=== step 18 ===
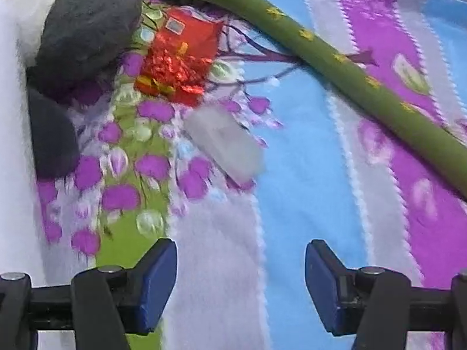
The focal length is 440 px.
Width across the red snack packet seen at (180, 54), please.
Approximately 5.6 cm.

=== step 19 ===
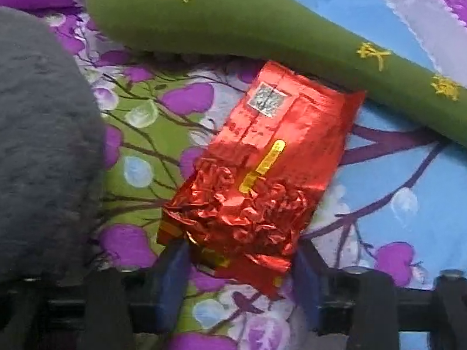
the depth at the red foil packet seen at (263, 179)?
About 15.9 cm from the camera.

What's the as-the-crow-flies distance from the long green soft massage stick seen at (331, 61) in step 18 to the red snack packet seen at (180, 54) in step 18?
Roughly 13.1 cm.

